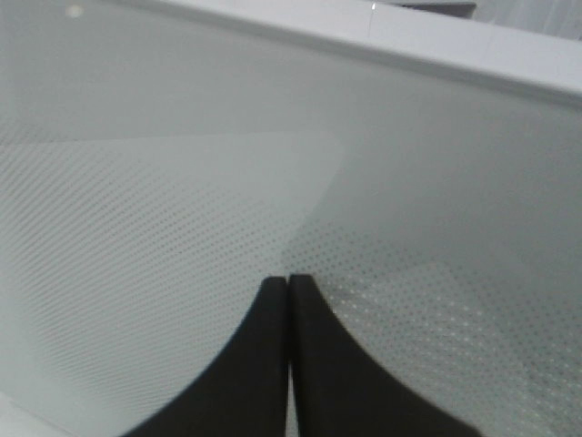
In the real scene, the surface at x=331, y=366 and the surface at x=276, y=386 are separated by 1.0 centimeters, point to point.
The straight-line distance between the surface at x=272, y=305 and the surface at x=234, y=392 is 3.1 centimeters.
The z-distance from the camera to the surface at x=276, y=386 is 7.1 centimeters.
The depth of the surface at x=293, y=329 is 9.7 centimeters.
